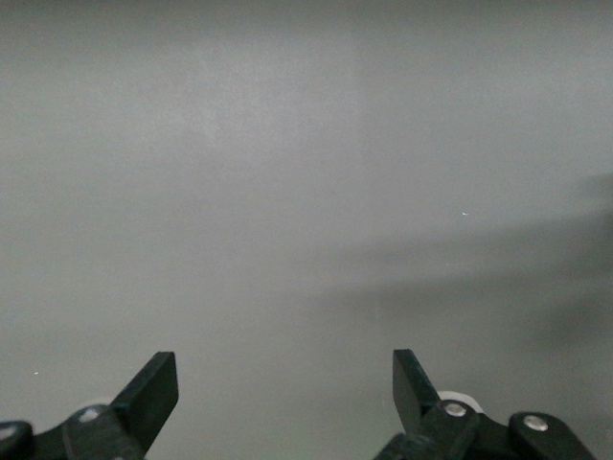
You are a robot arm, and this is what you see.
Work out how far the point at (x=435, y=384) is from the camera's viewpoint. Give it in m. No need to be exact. 0.58 m.
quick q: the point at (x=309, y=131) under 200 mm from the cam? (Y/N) N.
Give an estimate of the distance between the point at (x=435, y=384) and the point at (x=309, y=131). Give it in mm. 434 mm.
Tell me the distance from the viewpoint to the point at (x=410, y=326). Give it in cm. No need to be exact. 57 cm.
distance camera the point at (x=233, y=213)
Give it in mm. 543 mm.
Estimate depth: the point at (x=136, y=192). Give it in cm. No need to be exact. 54 cm.
